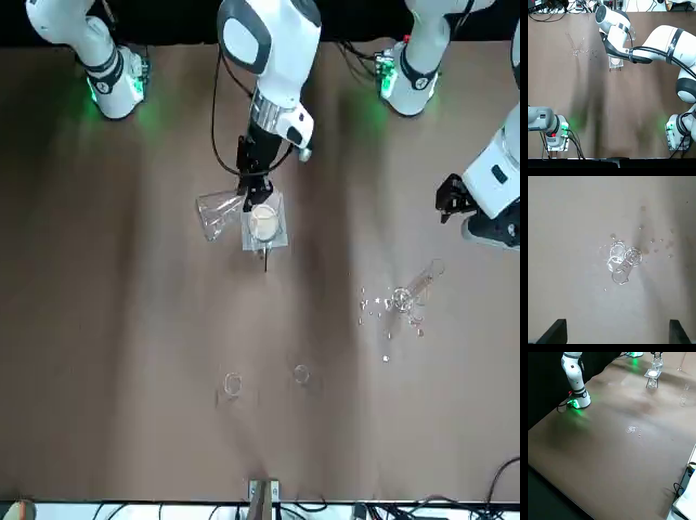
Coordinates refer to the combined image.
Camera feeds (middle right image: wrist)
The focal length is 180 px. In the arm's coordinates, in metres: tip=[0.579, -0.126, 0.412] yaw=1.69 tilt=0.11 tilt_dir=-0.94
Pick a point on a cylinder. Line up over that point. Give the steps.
Cylinder: pixel (623, 264)
Going straight down, the gripper lands at: (640, 258)
Error right in the image ~ -0.057 m
Error up in the image ~ -0.020 m
Image right, in the arm's axes = (cos(yaw), sin(yaw)) = (cos(1.69), sin(1.69)) = (-0.119, 0.993)
Image up, in the arm's axes = (-sin(yaw), cos(yaw)) = (-0.993, -0.119)
Move = error right * image right + error up * image up = -0.057 * (-0.119, 0.993) + (-0.020) * (-0.993, -0.119) = (0.027, -0.054) m
New position = tip + move = (0.579, -0.126) + (0.027, -0.054) = (0.606, -0.180) m
Distance to move = sqrt(0.027**2 + (-0.054)**2) = 0.060 m
Already lined up (within 0.02 m)? 0.060 >= 0.02, so no
